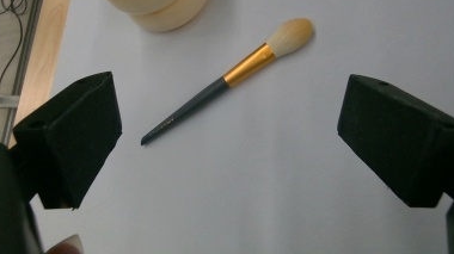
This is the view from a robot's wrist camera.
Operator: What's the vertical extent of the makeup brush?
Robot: 0.016 m.
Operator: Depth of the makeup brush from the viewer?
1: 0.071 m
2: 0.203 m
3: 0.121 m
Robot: 2
